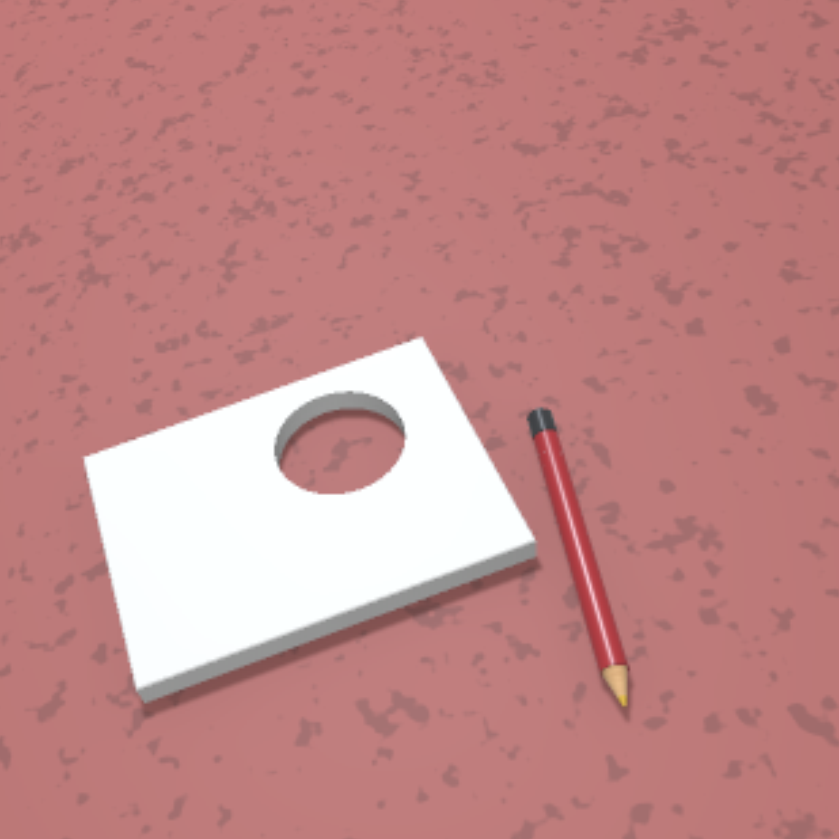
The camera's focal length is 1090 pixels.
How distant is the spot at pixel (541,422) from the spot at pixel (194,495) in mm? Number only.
122
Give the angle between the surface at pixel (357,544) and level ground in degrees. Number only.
0
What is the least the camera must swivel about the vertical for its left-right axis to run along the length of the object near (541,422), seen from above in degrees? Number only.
81
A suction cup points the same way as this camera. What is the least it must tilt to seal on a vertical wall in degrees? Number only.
49
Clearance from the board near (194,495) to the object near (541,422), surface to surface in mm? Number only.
8
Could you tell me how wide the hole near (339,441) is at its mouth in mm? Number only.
47
